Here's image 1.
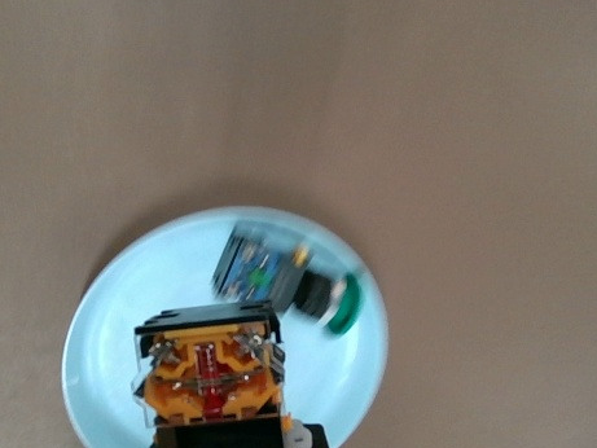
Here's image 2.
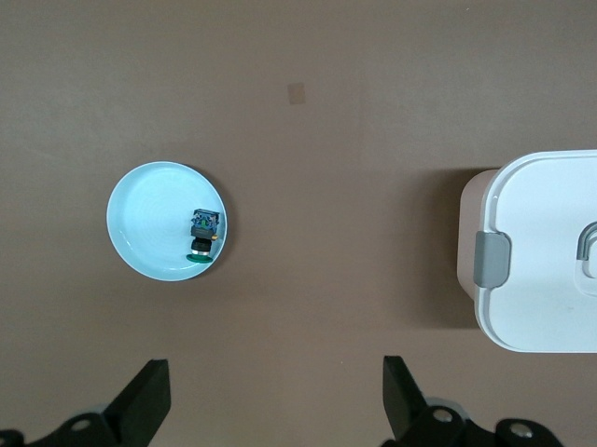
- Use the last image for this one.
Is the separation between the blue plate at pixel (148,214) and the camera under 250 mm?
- no
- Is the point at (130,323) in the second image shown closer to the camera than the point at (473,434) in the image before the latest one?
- no
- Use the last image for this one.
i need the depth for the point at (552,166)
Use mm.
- 381 mm
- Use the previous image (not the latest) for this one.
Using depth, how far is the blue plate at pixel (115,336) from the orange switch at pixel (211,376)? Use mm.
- 179 mm
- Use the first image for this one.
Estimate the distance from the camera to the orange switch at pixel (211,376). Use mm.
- 115 mm
